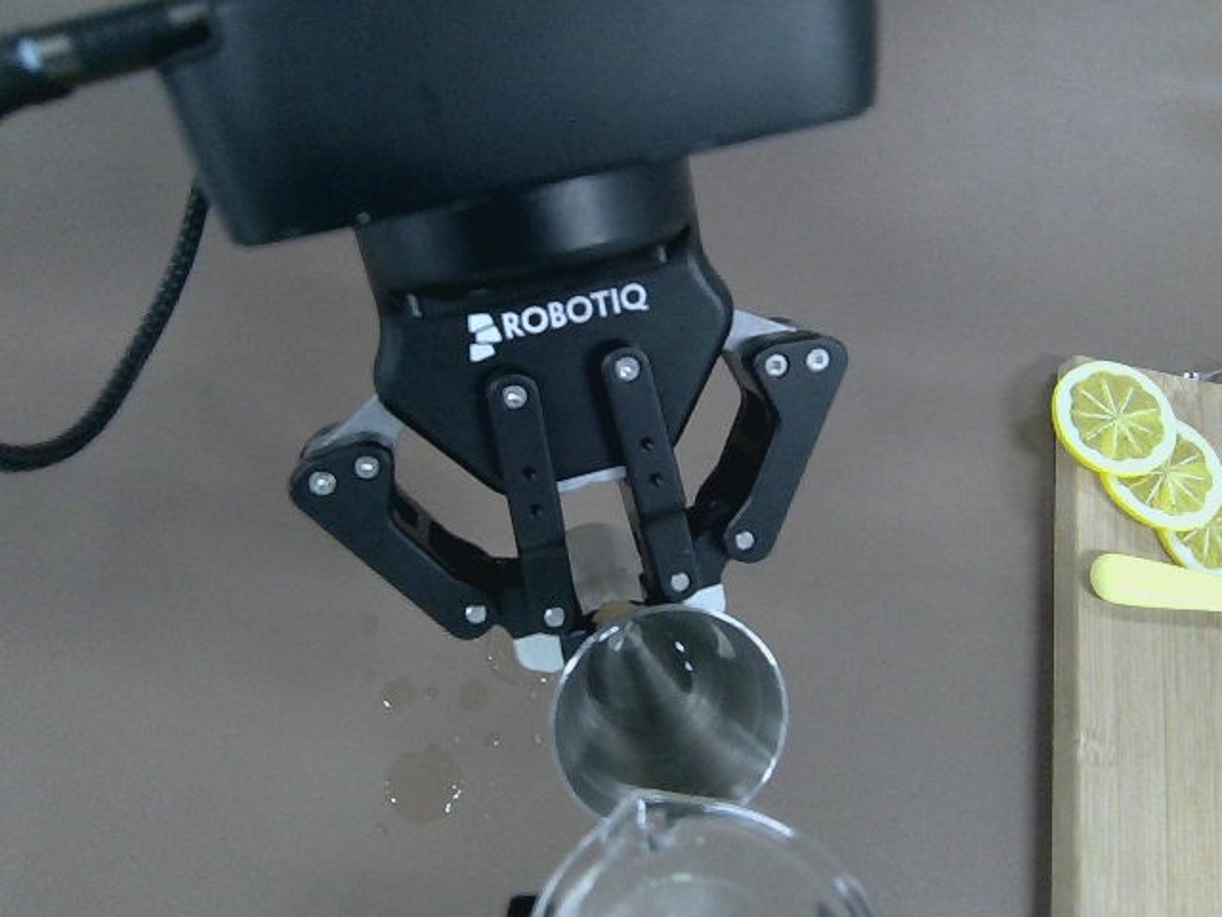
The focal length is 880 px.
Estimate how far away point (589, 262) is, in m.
0.18
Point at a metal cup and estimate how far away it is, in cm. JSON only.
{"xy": [673, 705], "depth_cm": 22.1}
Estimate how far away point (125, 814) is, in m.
0.34
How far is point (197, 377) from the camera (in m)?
0.40
